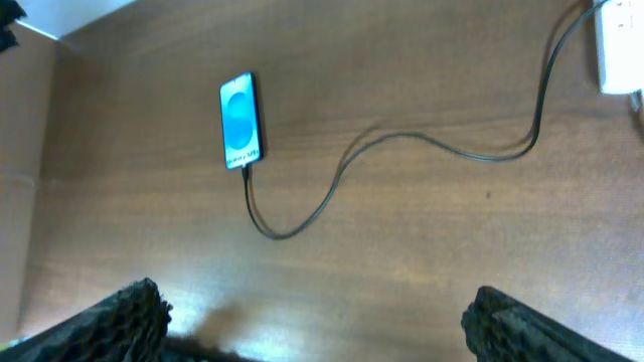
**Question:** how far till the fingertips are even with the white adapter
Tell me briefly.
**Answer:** The white adapter is 10.7 in ahead.

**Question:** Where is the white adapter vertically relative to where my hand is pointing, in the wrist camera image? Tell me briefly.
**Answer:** Just 2.2 in up.

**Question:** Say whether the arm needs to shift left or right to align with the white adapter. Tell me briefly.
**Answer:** Right, as far as I can tell.

